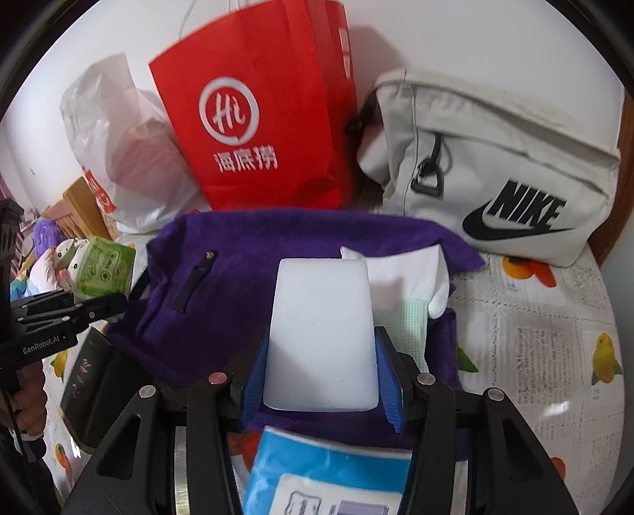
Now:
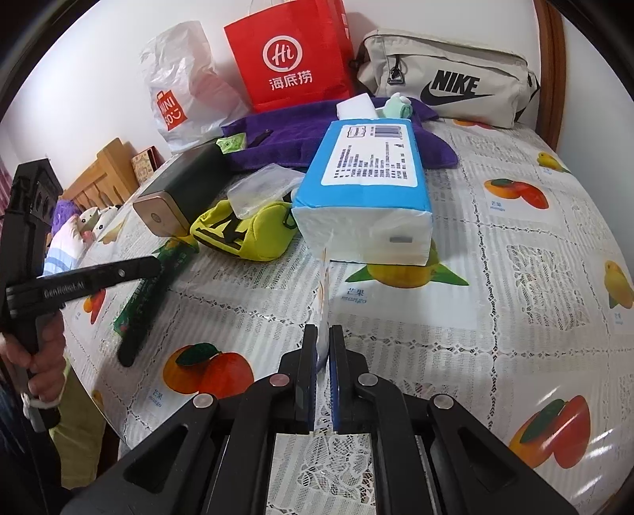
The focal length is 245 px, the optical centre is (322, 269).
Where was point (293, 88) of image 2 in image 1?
[250, 173]
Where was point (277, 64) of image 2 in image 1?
[222, 131]
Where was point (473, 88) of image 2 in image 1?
[551, 219]
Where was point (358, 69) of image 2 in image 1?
[360, 138]
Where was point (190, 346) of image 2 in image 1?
out of view
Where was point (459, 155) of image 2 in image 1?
hidden
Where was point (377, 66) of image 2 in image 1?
[395, 145]
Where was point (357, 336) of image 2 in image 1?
out of view
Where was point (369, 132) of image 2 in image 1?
out of view
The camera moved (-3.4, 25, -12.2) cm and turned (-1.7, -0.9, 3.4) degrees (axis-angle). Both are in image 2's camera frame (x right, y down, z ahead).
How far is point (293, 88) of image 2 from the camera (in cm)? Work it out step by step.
In image 1: (250, 173)
Lens distortion: too large to triangulate
Depth ≈ 39.7 cm
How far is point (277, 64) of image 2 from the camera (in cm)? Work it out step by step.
In image 1: (222, 131)
Lens distortion: too large to triangulate
Depth ≈ 35.7 cm
